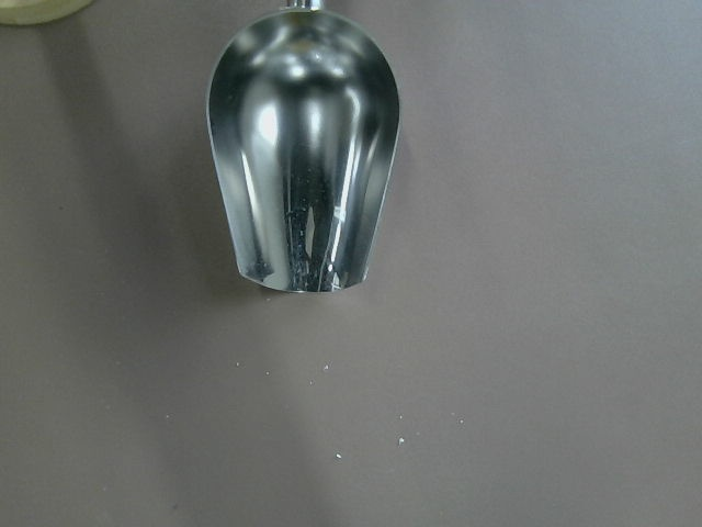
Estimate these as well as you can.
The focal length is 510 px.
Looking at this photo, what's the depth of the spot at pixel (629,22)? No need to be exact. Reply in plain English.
Close to 29 cm.
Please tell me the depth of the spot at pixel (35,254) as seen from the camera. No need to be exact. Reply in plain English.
I'd say 30 cm.
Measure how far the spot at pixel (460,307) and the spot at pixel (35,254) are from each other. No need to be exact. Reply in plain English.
I get 25 cm.
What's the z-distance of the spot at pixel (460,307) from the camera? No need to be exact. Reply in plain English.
About 30 cm from the camera.
